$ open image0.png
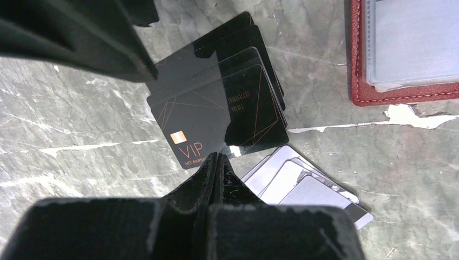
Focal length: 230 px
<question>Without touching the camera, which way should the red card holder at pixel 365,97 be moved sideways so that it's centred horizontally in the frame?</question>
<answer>Left</answer>
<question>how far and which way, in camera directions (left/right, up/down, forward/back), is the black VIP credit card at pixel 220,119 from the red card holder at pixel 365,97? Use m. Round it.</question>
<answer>Left: 0.08 metres / down: 0.01 metres / forward: 0.03 metres</answer>
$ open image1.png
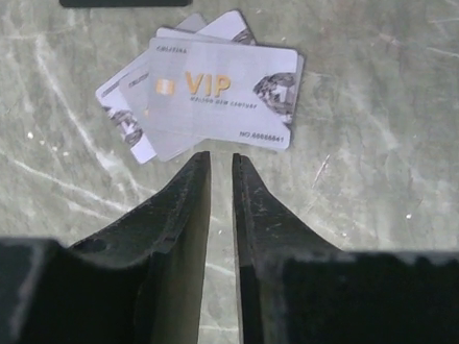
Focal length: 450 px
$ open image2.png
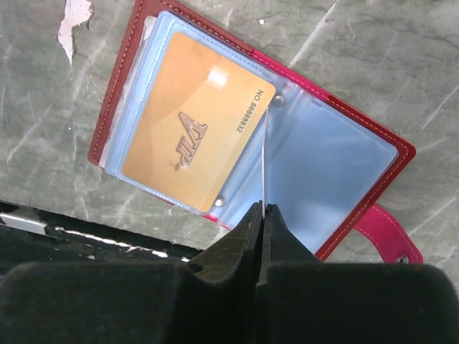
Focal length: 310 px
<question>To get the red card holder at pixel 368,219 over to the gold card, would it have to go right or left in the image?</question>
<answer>Left</answer>
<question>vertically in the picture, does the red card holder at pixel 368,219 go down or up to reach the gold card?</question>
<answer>Up</answer>
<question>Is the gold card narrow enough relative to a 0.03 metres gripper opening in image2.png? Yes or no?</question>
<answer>No</answer>
